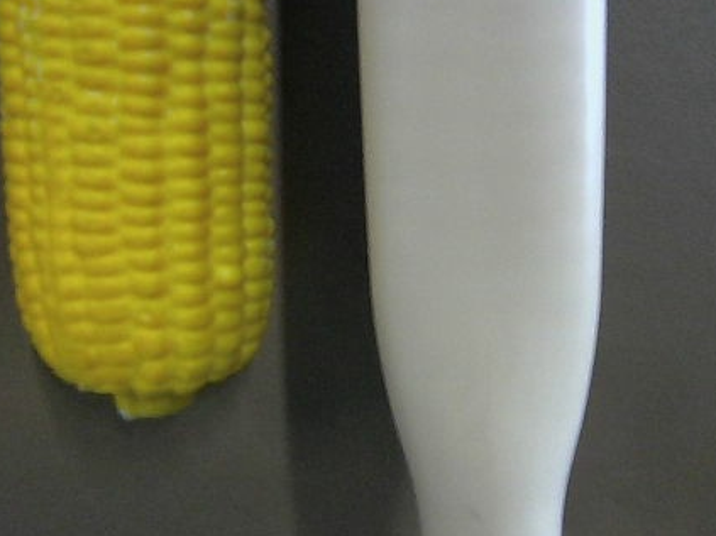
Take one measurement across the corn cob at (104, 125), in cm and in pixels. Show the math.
Physical size ~ 4.9 cm
Endpoints: (2, 129), (267, 121)
Size in the image = sqrt((267 - 2)**2 + (129 - 121)**2) = 265 px
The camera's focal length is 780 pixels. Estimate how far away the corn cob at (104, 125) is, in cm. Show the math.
Distance from the camera = focal length * physical size / size in the image = 780 * 4.9 / 265 = 14.4 cm
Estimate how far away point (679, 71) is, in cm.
19.8
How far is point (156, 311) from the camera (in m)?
0.149
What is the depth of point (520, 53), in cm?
10.7
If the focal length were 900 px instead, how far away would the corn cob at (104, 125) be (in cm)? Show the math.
Distance from the camera = focal length * physical size / size in the image = 900 * 4.9 / 265 = 16.6 cm
